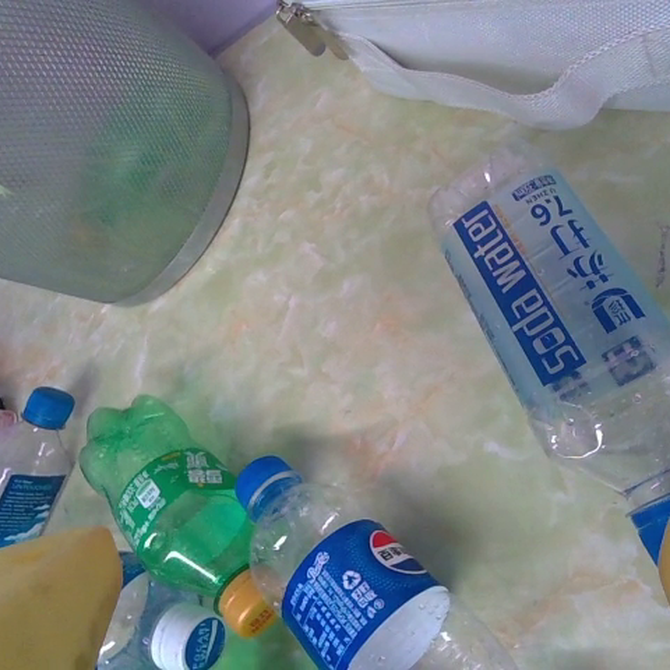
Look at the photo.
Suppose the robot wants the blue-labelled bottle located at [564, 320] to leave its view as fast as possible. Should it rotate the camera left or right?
left
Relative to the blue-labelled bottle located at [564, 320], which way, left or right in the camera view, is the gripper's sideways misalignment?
left
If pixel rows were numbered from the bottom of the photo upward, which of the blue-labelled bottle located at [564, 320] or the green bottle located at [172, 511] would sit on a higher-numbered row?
the blue-labelled bottle
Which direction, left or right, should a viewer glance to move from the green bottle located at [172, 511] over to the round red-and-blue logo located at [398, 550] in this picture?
right
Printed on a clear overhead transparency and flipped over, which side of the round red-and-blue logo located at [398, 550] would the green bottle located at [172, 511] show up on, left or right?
right
